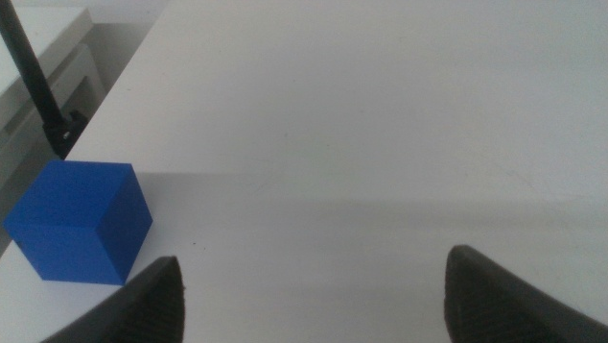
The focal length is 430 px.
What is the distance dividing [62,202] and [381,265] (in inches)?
6.75

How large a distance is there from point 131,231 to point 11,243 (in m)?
0.082

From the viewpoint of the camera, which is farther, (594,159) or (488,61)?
(488,61)

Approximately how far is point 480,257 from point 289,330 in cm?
13.3

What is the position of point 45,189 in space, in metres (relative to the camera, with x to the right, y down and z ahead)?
(-0.136, 0.010, 0.232)

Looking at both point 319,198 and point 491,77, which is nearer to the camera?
point 319,198

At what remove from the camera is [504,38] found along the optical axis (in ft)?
1.523

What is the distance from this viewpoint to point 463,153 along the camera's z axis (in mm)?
318

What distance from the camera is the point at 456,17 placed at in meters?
0.513

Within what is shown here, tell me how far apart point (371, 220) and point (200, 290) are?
0.358ft

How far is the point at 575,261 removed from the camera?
24.0cm

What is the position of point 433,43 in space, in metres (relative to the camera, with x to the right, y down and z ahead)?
(0.138, -0.135, 0.460)

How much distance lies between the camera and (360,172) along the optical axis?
30.5 cm

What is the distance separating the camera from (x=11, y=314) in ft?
0.742

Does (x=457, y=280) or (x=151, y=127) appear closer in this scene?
(x=457, y=280)

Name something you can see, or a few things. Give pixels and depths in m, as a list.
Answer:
- thin black rod (36, 81): 0.400 m
- blue cube (80, 222): 0.213 m

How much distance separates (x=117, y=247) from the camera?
0.231m

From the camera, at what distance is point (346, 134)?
0.340 m
